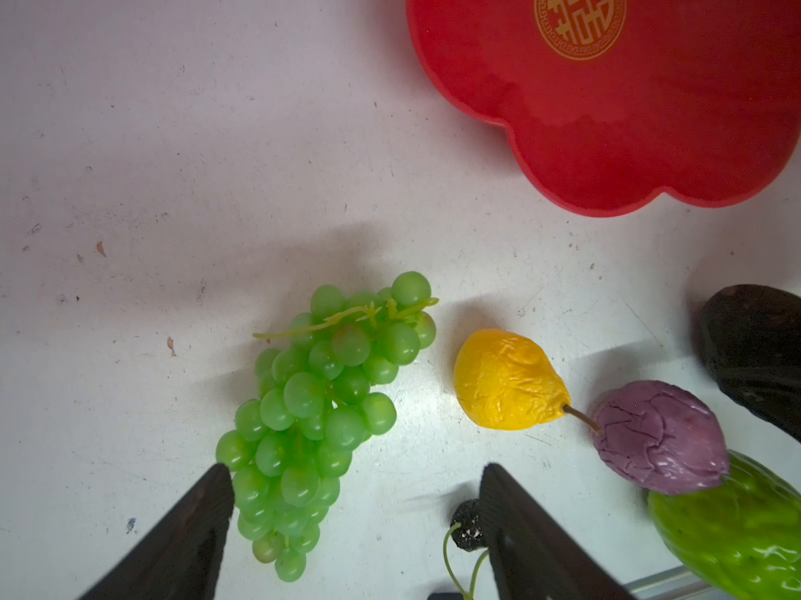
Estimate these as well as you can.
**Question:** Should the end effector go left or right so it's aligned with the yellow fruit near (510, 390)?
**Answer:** Right

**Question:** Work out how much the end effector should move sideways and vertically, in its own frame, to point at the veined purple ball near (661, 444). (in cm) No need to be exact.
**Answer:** 17 cm right, 6 cm down

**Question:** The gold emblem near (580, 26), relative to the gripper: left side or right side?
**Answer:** Right

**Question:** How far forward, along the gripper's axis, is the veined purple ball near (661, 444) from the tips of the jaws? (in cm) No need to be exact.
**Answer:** 7 cm

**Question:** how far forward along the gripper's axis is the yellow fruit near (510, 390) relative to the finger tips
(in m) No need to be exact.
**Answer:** 0.07 m

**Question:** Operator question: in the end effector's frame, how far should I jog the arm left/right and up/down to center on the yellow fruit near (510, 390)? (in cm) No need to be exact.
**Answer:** 8 cm right, 3 cm down

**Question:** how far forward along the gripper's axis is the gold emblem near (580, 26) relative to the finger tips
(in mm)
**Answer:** 188 mm

